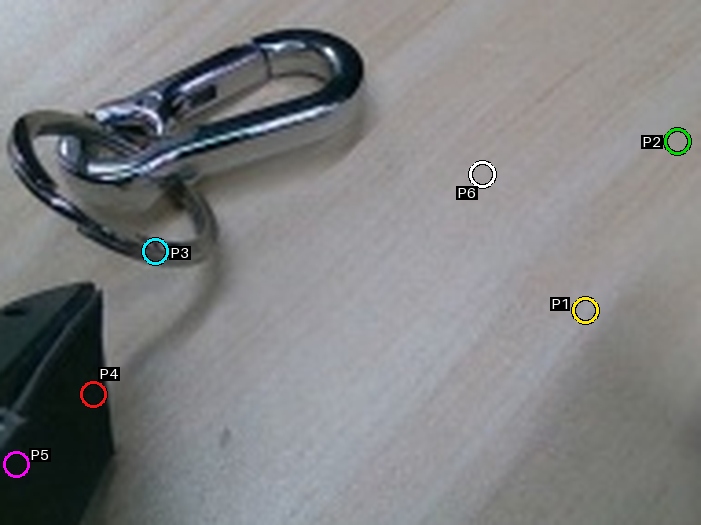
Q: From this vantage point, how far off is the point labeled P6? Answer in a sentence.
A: It's 0.123 m away.
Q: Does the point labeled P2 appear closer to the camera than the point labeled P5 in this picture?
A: No.
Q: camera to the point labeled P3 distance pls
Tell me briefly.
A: 0.105 m.
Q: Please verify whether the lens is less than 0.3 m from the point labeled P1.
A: Yes.
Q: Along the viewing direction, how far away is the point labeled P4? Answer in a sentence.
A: I'd say 0.084 m.
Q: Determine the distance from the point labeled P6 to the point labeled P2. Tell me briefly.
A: Just about 0.032 m.
